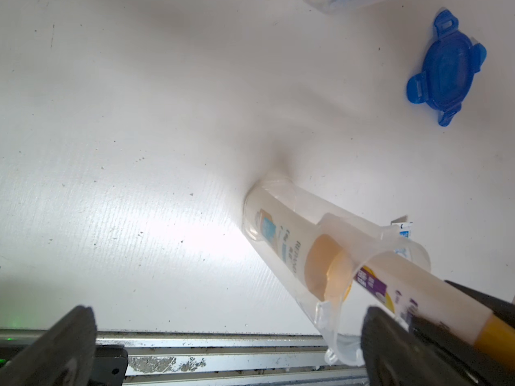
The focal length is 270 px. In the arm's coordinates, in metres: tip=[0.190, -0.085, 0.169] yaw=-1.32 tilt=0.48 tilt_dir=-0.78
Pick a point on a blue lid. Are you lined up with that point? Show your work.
Blue lid: at (439, 86)
Going straight down, the gripper lands at: (153, 189)
Offset right in the picture ≈ 0.336 m
Offset up in the picture ≈ 0.084 m
Picture right, in the arm's axes = (cos(yaw), sin(yaw)) = (cos(-1.32), sin(-1.32)) = (0.248, -0.969)
Picture up, in the arm's axes = (-sin(yaw), cos(yaw)) = (0.969, 0.248)
Move = offset right · picture right + offset up · picture up = 0.336 · (0.248, -0.969) + 0.084 · (0.969, 0.248) = (0.165, -0.305) m
Goal = tip + move = (0.190, -0.085) + (0.165, -0.305) = (0.355, -0.390) m
Length of the move = √(0.165² + (-0.305)²) = 0.347 m
Lined up (within 0.02 m)? 0.347 ≥ 0.02, so no
